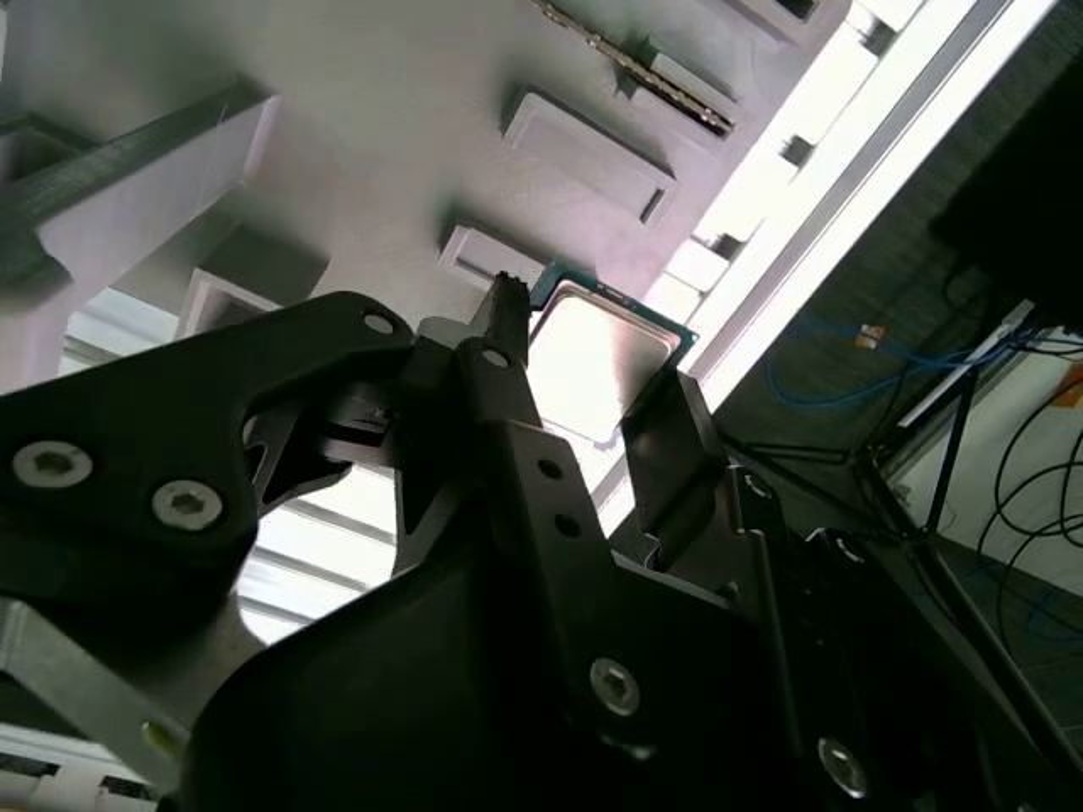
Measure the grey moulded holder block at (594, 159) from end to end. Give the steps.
True size ≈ 5.8 cm
Edges: (515, 112), (669, 204)
Size in the image = sqrt((669 - 515)^2 + (204 - 112)^2) = 179 px
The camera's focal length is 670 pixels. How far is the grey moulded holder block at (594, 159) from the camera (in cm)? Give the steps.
Distance from the camera = focal length * true size / size in the image = 670 * 5.8 / 179 = 21.7 cm
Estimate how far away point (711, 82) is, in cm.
21.2
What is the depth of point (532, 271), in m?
0.237
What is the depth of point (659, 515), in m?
0.135
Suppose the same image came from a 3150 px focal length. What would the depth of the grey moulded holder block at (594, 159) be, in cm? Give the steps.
Distance from the camera = focal length * true size / size in the image = 3150 * 5.8 / 179 = 102.1 cm
